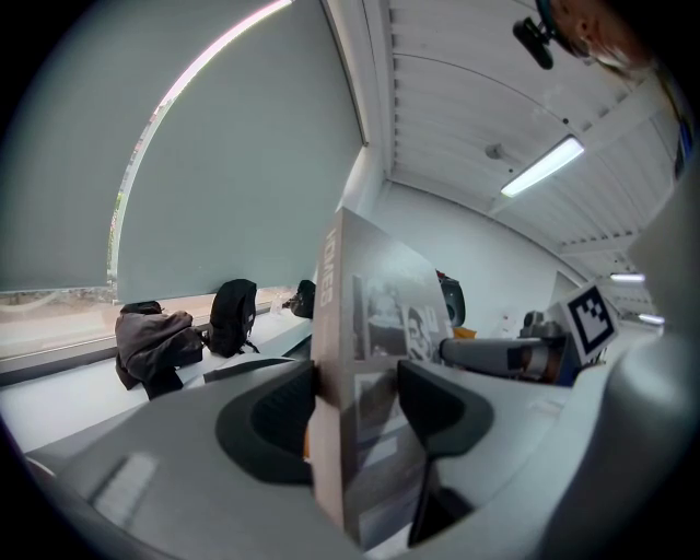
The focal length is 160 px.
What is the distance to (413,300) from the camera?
0.134 m

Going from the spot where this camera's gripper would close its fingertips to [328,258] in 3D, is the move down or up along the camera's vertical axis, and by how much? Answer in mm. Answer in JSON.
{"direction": "up", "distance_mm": 70}

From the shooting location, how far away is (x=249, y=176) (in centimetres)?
67.8

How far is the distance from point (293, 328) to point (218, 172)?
1226mm

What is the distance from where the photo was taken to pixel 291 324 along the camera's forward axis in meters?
1.369

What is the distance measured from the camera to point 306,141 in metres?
0.919

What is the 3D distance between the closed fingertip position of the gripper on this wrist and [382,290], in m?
0.049

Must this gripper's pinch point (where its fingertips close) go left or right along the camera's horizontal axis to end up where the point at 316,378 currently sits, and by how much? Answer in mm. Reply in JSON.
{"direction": "left", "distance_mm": 31}

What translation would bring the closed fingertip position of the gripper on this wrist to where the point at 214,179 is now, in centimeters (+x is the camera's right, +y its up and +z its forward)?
(-61.2, 49.0, 40.6)

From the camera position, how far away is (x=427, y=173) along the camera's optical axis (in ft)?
7.843

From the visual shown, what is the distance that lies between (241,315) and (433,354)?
89.3 centimetres

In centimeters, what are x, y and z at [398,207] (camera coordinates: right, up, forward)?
(78.0, 132.7, 276.4)

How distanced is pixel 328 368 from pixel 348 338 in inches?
0.79

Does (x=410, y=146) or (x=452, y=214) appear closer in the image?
(x=410, y=146)

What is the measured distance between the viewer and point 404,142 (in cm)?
187.4

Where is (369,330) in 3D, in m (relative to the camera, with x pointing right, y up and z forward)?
(0.009, -0.031, 0.101)

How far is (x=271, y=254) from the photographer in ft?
3.591

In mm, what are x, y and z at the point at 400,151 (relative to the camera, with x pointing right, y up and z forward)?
(696, 1982, 2090)

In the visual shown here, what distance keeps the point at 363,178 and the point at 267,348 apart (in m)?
2.043

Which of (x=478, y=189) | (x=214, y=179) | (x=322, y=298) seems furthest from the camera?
(x=478, y=189)

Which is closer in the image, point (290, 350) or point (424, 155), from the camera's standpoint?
point (290, 350)

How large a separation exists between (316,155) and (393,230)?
6.432 ft

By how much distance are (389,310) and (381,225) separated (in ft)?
9.586

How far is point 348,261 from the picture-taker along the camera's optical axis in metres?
0.112

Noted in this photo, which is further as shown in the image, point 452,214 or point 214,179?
point 452,214

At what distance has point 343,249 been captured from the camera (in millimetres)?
114

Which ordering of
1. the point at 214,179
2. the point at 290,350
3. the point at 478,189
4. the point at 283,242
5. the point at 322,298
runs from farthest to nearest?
the point at 478,189
the point at 290,350
the point at 283,242
the point at 214,179
the point at 322,298
